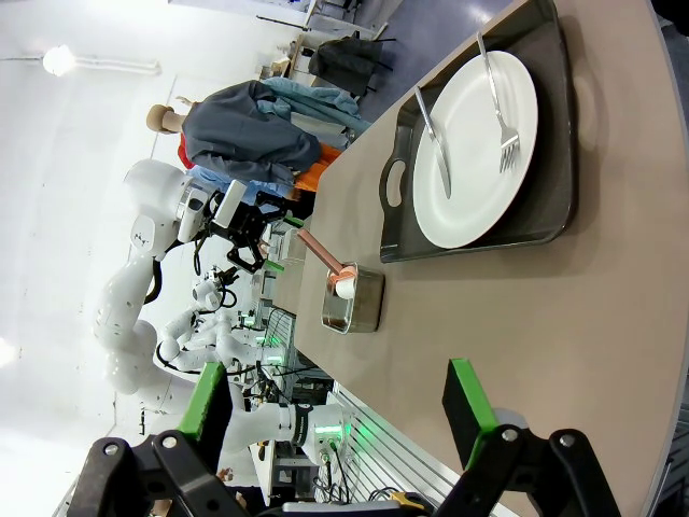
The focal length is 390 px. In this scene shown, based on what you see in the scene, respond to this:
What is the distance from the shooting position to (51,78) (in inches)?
138.35

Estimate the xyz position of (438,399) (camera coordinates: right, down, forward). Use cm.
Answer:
(11.5, 16.7, 45.8)

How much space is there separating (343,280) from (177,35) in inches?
178.98

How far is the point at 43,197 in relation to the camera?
360.0 cm

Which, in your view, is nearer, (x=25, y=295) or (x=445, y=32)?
(x=445, y=32)

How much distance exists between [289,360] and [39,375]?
3.799 meters

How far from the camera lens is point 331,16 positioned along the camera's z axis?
3692 mm

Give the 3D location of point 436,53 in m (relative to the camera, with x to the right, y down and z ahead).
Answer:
(0.561, -1.311, 2.140)

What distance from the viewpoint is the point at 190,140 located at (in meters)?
1.714

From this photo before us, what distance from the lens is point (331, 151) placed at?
209.7cm

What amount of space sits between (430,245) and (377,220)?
0.761 ft

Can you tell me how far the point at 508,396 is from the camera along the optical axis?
0.348 m

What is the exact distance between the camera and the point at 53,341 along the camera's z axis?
368.4cm

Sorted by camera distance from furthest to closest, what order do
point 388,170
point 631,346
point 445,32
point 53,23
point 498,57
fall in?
point 53,23
point 445,32
point 388,170
point 498,57
point 631,346

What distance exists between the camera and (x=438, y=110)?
0.534m

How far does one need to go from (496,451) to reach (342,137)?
2528mm

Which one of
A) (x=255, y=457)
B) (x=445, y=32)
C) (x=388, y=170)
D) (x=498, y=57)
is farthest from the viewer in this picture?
(x=255, y=457)

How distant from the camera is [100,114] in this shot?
3886 mm

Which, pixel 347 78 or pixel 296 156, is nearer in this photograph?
pixel 296 156

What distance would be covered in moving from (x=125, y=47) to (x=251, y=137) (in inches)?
141.64

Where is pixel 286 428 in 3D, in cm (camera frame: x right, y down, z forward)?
(-16.7, 46.2, 103.3)

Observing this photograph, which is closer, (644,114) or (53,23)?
(644,114)

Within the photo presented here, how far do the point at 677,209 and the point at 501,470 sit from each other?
25.5 cm
